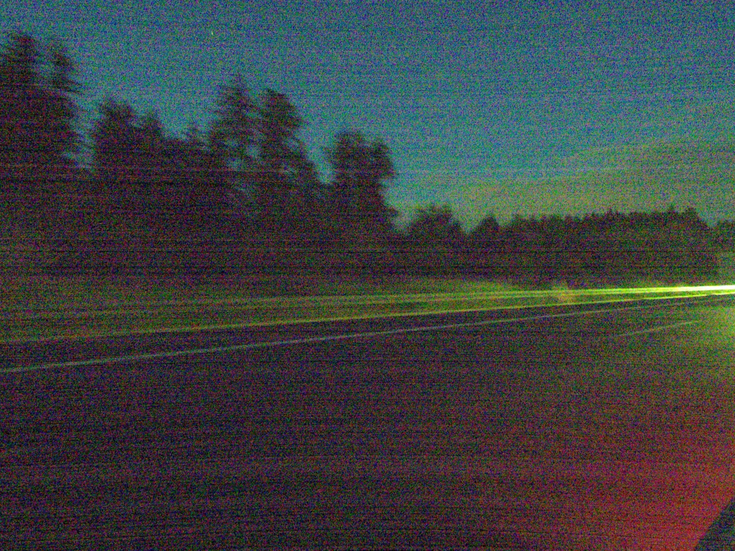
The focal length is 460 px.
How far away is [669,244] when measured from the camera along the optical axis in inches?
2830

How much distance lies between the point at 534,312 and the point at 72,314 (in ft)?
48.5

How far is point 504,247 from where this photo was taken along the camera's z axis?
66640 mm

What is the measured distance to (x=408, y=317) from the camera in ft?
48.9

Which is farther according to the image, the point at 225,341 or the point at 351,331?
the point at 351,331

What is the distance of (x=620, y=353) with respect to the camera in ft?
27.6

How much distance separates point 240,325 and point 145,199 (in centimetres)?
7033

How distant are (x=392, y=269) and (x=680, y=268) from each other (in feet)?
182

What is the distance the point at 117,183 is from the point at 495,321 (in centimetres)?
6894

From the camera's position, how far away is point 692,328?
12.5m

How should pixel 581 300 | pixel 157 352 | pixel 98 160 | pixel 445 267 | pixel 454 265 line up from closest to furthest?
pixel 157 352 < pixel 581 300 < pixel 445 267 < pixel 454 265 < pixel 98 160

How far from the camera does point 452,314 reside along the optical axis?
16297 millimetres

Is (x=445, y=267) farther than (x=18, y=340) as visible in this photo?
Yes

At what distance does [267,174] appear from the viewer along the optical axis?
6073cm

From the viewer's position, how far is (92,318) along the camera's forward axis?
1106 centimetres

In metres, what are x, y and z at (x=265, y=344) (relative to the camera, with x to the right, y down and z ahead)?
(-2.07, 1.34, 9.39)

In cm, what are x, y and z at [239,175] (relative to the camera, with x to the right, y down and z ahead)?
(-1819, -1373, 6553)

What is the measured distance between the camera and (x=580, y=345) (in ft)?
31.1

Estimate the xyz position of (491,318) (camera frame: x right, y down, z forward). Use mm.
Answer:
(4075, 1368, 14791)

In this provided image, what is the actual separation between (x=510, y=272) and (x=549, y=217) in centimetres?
4958

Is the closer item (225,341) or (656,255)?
(225,341)

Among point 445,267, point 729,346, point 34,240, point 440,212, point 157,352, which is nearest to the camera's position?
point 157,352

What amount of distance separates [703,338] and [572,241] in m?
72.5
